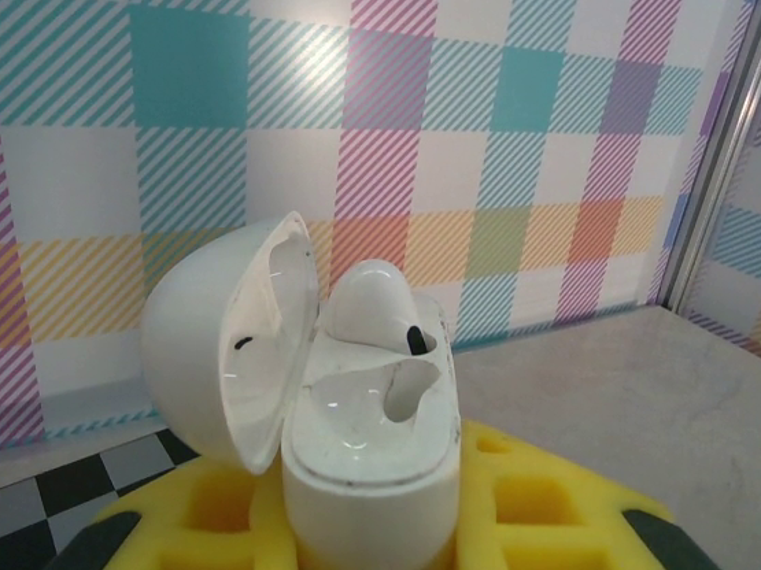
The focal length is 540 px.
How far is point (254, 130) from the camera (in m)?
0.461
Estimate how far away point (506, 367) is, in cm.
61.9
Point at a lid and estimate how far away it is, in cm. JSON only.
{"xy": [228, 318], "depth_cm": 5.6}
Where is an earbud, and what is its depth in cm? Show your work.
Location: (372, 307)
Edges: (330, 293), (417, 312)
Span in pixels = √((417 − 330)² + (312 − 293)²) = 89 px
Physical span ≈ 1.3 cm
Depth = focal length × physical span ÷ span in pixels = 540 × 1.3 ÷ 89 = 7.9 cm
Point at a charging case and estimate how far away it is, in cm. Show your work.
Location: (250, 380)
Edges: (197, 249), (453, 529)
Span in pixels = √((453 − 197)² + (529 − 249)²) = 379 px
Physical span ≈ 4.5 cm
Depth = focal length × physical span ÷ span in pixels = 540 × 4.5 ÷ 379 = 6.4 cm
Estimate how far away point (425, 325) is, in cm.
8.1
